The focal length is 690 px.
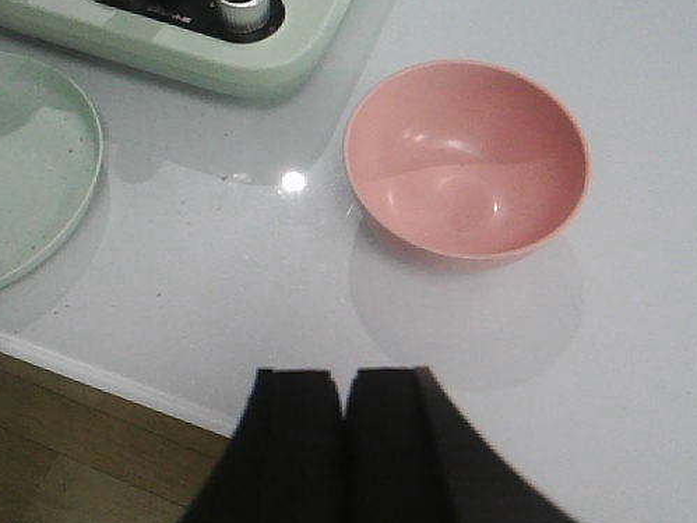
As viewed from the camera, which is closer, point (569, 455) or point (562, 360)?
point (569, 455)

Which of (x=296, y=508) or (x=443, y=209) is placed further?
(x=443, y=209)

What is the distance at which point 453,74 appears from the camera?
0.407m

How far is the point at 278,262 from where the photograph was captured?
409 millimetres

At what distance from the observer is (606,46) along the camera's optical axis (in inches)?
19.87

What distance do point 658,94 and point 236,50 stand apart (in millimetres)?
293

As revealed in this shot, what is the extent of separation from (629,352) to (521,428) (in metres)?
0.079

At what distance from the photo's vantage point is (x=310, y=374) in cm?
11.0

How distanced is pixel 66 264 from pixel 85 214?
0.035 m

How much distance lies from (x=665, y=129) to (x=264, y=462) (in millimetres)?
457

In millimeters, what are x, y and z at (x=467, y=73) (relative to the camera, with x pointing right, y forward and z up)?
(70, 406, 112)

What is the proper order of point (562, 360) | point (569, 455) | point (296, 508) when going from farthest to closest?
point (562, 360) > point (569, 455) > point (296, 508)

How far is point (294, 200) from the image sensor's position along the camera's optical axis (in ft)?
1.411

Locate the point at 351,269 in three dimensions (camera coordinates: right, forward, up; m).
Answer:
(0.002, 0.410, -0.005)

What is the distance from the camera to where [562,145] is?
389 millimetres

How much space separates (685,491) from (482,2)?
0.360 meters

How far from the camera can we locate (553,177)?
387mm

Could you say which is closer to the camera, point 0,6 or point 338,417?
point 338,417

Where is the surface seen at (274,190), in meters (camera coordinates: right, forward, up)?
(-0.047, 0.433, 0.045)

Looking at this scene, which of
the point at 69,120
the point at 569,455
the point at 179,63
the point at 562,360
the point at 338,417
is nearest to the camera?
the point at 338,417

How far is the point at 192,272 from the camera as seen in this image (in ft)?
1.322

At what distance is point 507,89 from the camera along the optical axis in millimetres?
404

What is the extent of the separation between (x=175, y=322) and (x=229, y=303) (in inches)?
1.27
